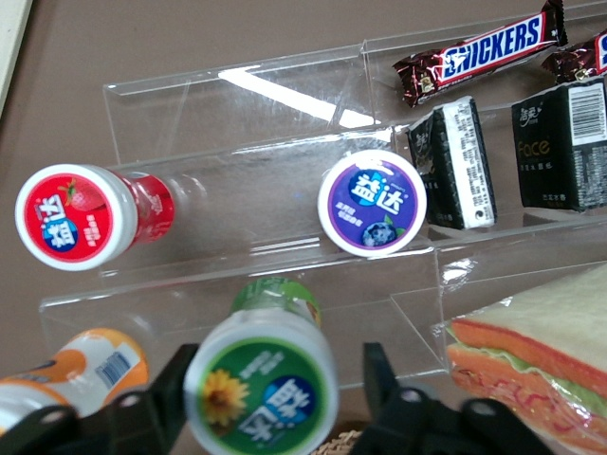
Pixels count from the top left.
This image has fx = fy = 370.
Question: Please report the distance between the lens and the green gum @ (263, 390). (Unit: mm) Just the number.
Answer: 125

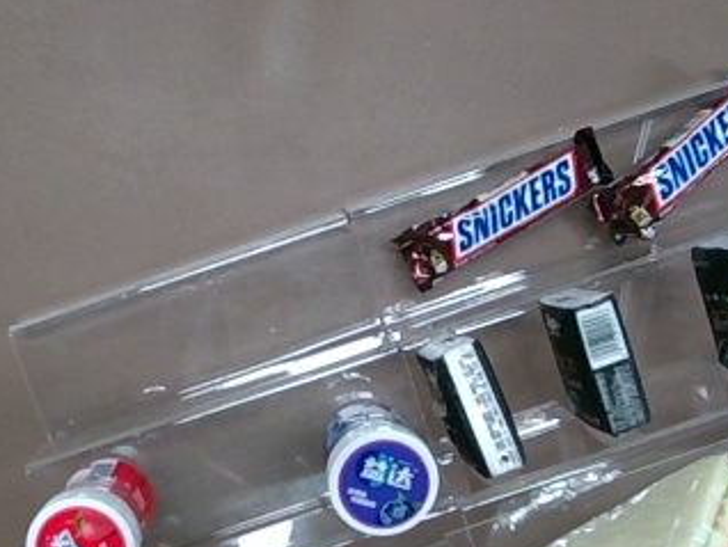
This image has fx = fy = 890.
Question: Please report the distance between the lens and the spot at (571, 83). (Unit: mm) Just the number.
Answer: 606

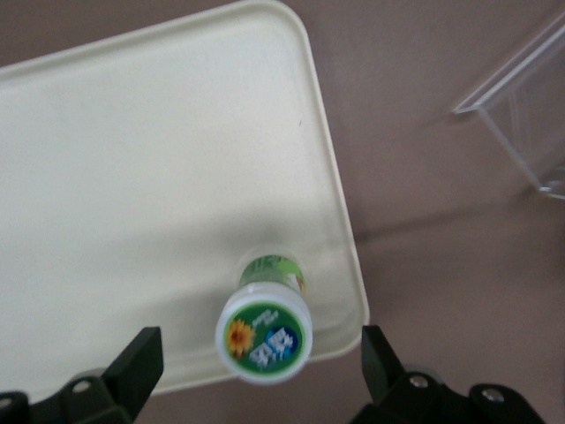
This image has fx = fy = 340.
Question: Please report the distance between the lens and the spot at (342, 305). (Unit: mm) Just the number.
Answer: 278

